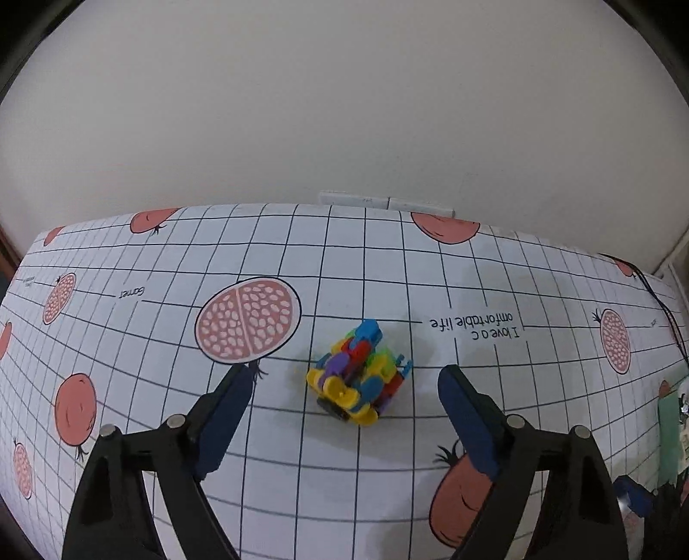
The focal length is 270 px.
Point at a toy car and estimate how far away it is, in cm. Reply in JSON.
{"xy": [355, 380], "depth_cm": 10.6}
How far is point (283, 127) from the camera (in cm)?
22.2
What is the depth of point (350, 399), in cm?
10.1
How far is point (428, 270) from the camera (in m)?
0.180
